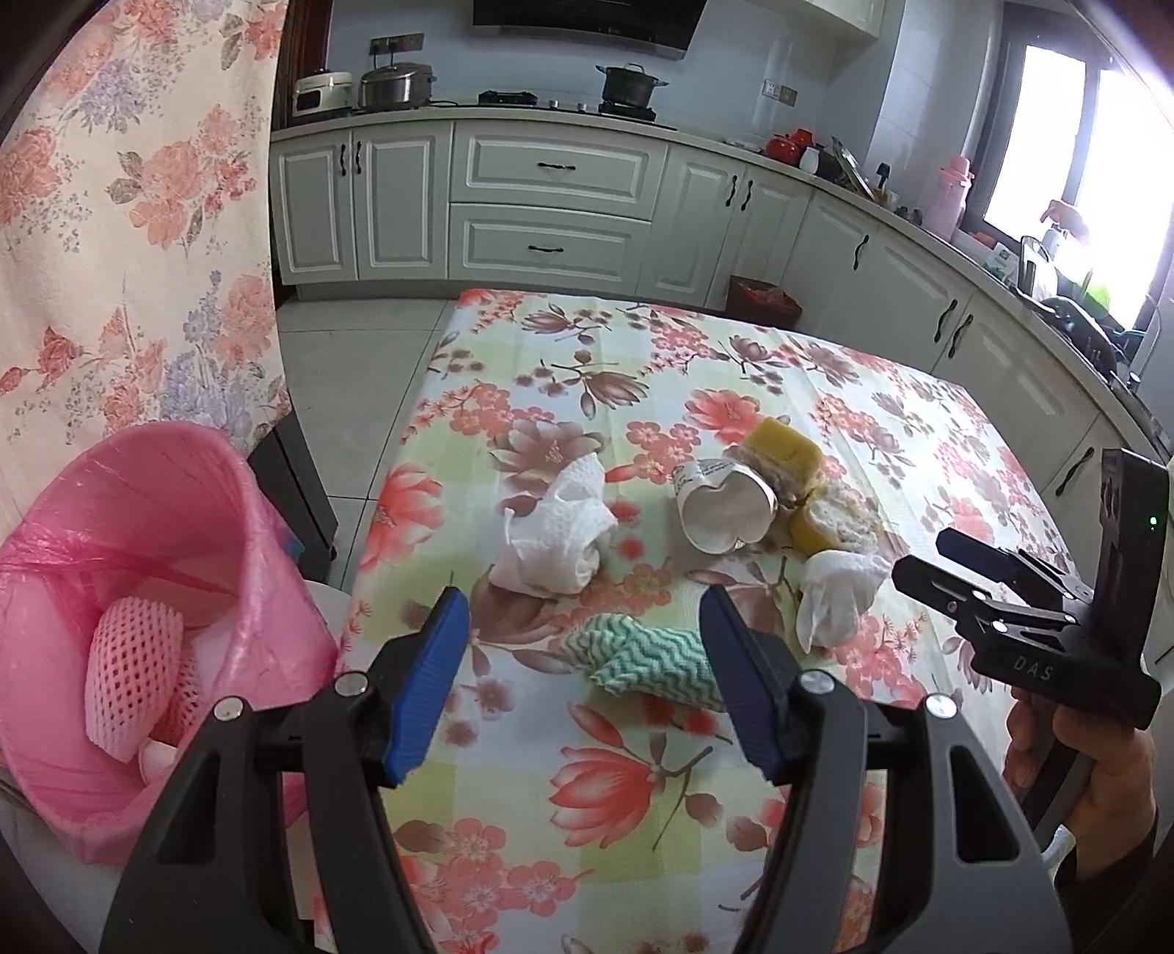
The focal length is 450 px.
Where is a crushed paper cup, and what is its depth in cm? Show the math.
Position in the image: (727, 505)
Endpoints: (716, 458), (738, 548)
Size in pixels = sqrt((738 - 716)^2 + (548 - 458)^2) = 93 px
Real size ≈ 5.4 cm
Depth = focal length * real size / size in pixels = 450 * 5.4 / 93 = 26.1 cm
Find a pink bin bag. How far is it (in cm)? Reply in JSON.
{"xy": [221, 544], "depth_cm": 24.6}
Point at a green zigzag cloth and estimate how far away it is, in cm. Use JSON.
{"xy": [621, 654], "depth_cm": 19.5}
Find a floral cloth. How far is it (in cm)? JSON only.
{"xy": [564, 816], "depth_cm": 16.4}
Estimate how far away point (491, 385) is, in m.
0.35
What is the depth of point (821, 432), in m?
0.38
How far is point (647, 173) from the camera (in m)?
1.31
